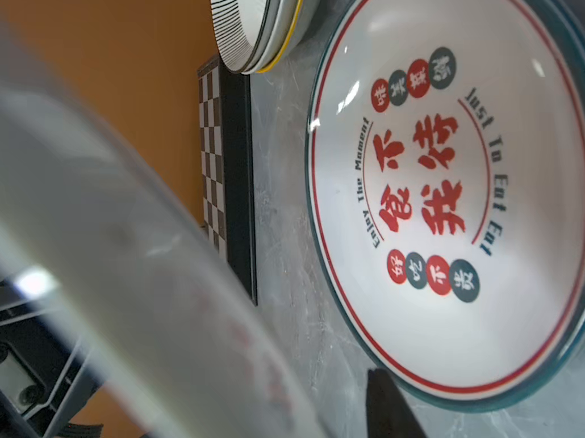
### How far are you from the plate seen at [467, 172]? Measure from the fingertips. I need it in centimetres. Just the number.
11.6

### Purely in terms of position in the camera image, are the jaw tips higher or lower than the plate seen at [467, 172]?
lower

